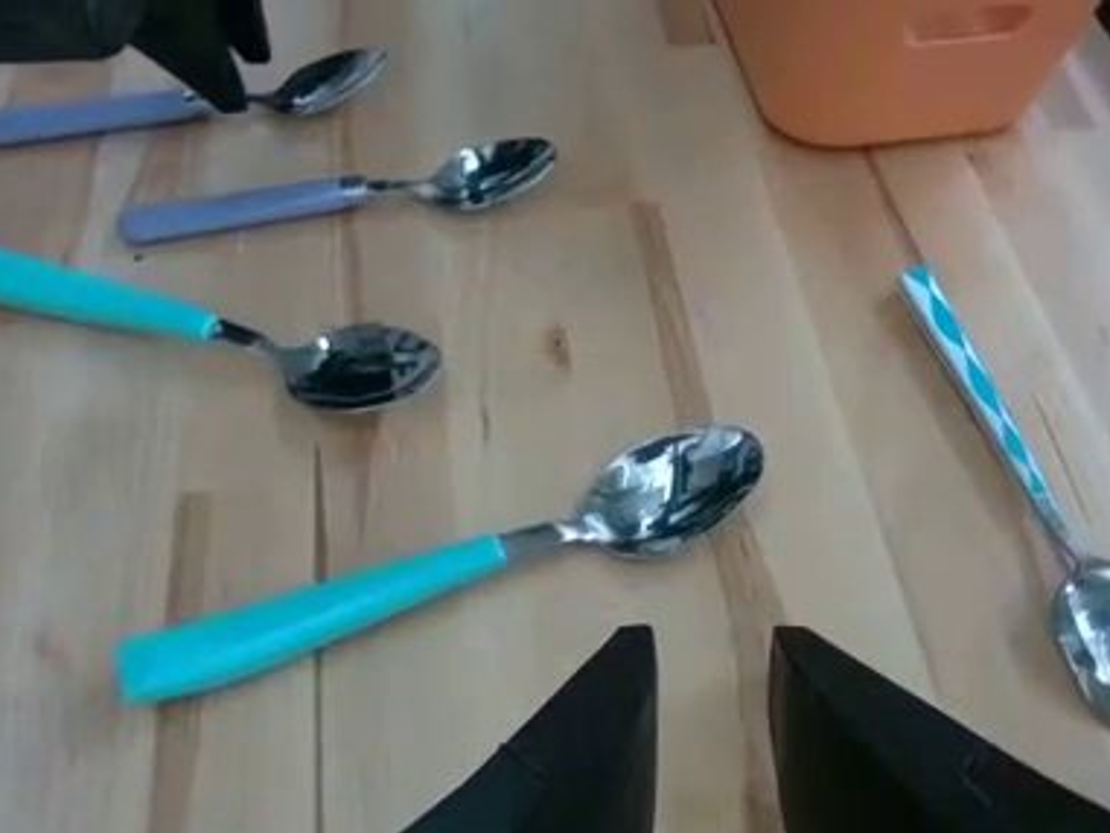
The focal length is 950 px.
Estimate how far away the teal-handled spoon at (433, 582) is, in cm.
26.9
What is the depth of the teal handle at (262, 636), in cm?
25.7
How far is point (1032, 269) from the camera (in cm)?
36.0
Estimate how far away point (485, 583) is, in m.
0.287
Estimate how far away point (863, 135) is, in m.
0.383
